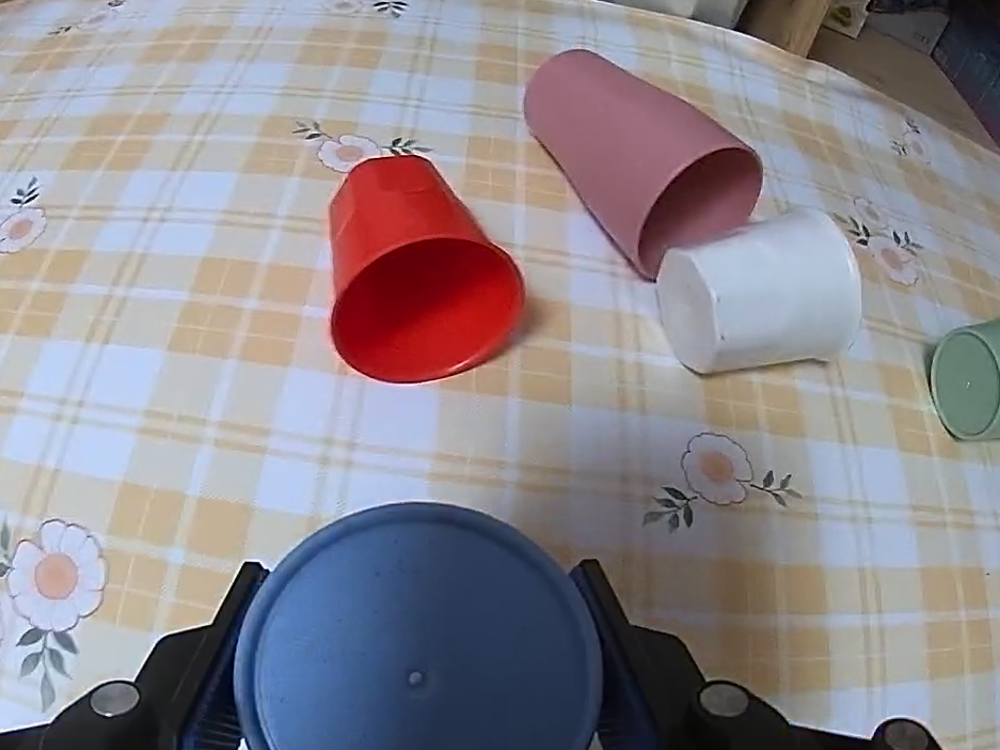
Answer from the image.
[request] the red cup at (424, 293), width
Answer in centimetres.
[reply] It measures about 6.1 cm.
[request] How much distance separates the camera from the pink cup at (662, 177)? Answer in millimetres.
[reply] The pink cup at (662, 177) sits about 222 mm away.
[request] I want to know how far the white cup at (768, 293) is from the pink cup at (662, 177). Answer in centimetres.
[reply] Best guess: 5.8 cm.
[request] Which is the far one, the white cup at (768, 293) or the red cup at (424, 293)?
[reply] Probably the red cup.
